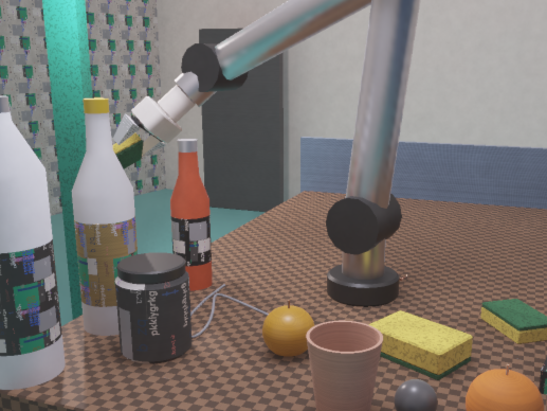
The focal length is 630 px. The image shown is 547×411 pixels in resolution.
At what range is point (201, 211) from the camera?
0.966 meters

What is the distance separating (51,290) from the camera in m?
0.708

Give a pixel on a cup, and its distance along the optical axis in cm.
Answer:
[344, 371], 58.4 cm

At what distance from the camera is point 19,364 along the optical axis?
2.272 feet

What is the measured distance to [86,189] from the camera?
2.596ft

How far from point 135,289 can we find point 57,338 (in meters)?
0.104

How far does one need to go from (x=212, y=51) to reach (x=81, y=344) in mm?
546

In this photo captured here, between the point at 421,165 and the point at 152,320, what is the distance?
3.386ft

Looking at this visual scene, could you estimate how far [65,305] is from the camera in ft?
8.645

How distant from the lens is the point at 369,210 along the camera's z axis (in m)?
0.877

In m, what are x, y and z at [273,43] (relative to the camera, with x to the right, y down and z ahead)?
(0.001, -0.254, 1.003)

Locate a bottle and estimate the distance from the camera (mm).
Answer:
[8,253], 665 mm

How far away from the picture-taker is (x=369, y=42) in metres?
0.850

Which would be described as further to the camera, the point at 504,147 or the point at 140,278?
the point at 504,147

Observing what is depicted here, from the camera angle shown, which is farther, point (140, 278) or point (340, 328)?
point (140, 278)

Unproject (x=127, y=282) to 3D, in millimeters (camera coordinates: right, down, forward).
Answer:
(-168, 88, 732)

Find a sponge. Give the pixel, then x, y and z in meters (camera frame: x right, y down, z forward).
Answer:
[518,321], at (0.315, 0.149, 0.792)

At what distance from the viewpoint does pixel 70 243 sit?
2091 millimetres

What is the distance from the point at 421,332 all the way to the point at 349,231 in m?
0.205
